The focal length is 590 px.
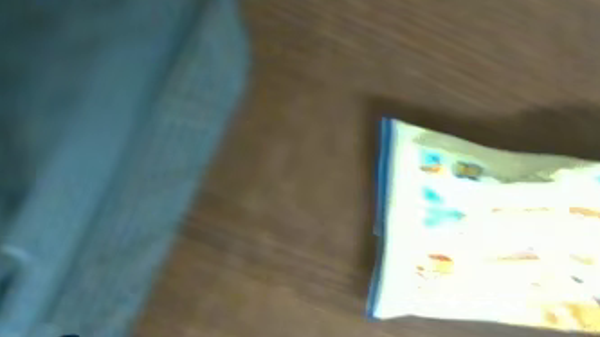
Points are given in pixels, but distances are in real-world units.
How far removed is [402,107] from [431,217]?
0.286 feet

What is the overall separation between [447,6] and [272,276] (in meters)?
0.23

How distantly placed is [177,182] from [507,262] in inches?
8.46

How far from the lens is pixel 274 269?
1.395 feet

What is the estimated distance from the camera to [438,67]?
1.360ft

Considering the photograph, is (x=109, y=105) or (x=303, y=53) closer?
(x=109, y=105)

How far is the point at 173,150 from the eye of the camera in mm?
288

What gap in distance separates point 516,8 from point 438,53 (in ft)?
0.22

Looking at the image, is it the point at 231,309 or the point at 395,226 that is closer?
the point at 395,226

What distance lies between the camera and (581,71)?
40.4cm

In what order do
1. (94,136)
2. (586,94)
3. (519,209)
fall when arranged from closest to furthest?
1. (94,136)
2. (519,209)
3. (586,94)

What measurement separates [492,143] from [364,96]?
0.10 meters

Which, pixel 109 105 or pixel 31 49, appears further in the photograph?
pixel 31 49

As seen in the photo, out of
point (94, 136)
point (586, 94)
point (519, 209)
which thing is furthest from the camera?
point (586, 94)

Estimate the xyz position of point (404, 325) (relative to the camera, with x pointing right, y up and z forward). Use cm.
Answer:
(7.6, -11.2, 41.5)

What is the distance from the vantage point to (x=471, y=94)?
41.2 cm

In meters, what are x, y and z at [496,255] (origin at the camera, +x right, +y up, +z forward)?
(0.130, -0.057, 0.375)

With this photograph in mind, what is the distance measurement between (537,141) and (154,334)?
30.7 centimetres

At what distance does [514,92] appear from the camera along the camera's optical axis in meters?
0.41

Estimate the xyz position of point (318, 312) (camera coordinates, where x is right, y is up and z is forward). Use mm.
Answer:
(14, -103, 422)

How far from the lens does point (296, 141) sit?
16.71 inches

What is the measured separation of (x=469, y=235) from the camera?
374mm

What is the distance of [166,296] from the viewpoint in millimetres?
432
